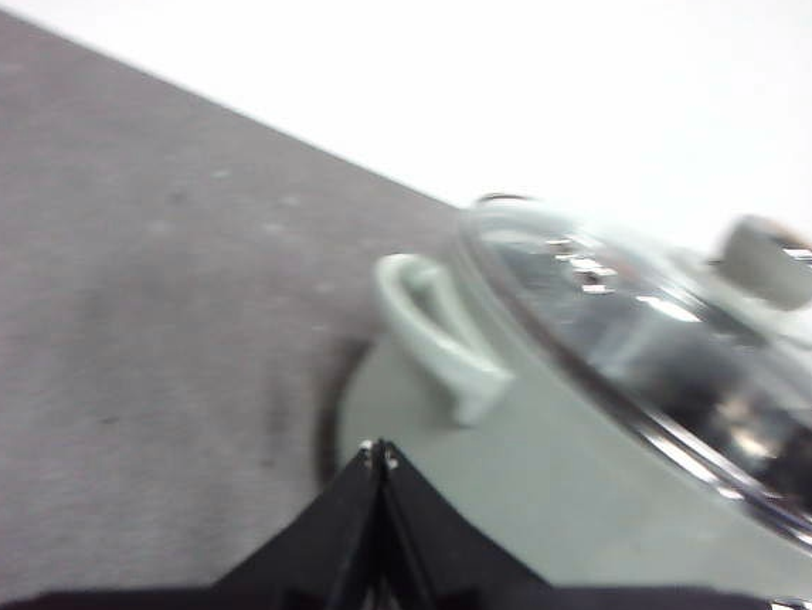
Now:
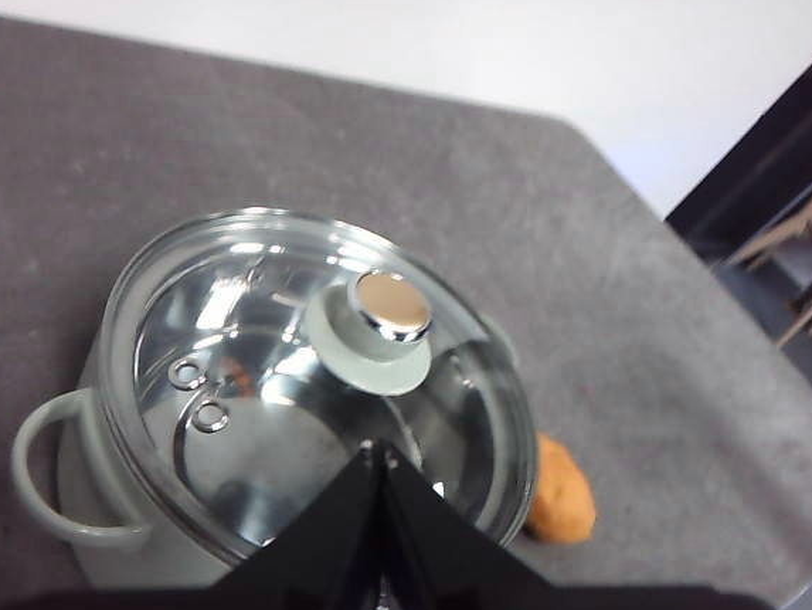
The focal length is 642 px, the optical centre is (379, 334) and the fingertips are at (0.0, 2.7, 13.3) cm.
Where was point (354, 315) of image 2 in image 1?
[757, 235]
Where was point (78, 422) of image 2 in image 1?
[425, 287]
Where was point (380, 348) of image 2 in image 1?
[786, 274]
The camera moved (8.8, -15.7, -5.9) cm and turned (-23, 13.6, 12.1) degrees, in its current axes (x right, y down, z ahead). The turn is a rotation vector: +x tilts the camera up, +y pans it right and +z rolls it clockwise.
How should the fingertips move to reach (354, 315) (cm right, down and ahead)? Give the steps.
Same point in image 1: (757, 235)
Lens distortion: small
Without the rotation = (757, 235) rotated by (23, -13.6, -12.1) degrees = (561, -106)
Disparity in y = -106 - 315 = -421 px
Pixels from centre = -106 - 334 = -440 px
Depth = (focal length × move down - pixels from centre × move ahead) / disparity = (642 × (-15.7) - (-440) × (-5.9)) / (-421) = (-10079.4 - 2596) / (-421) = -12675.4 / (-421) = 30.1 cm
Right of the camera = (x - centre x) × depth / focal length = (354 - 379) × 30.1 / 642 = -1.2 cm
Down from the camera = (y - centre y) × depth / focal length = (315 - 334) × 30.1 / 642 = -0.9 cm
Offset = (right, down, depth) - fingertips = (-1.2, -0.9, 30.1) - (0.0, 2.7, 13.3) = (-1.2, -3.6, 16.8) cm
Would closing now pinch that exact spot? no
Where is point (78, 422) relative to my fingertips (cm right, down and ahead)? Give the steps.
Same point in image 1: (425, 287)
Lens distortion: small
Without the rotation = (425, 287) rotated by (23, -13.6, -12.1) degrees = (224, 10)
Disparity in y = 10 - 422 = -412 px
Pixels from centre = 10 - 334 = -324 px
Depth = (focal length × move down - pixels from centre × move ahead) / disparity = (642 × (-15.7) - (-324) × (-5.9)) / (-412) = (-10079.4 - 1911.6) / (-412) = -11991 / (-412) = 29.1 cm
Right of the camera = (x - centre x) × depth / focal length = (78 - 379) × 29.1 / 642 = -13.6 cm
Down from the camera = (y - centre y) × depth / focal length = (422 - 334) × 29.1 / 642 = 4.0 cm
Offset = (right, down, depth) - fingertips = (-13.6, 4.0, 29.1) - (0.0, 2.7, 13.3) = (-13.6, 1.3, 15.8) cm
Would closing now pinch that exact spot? no
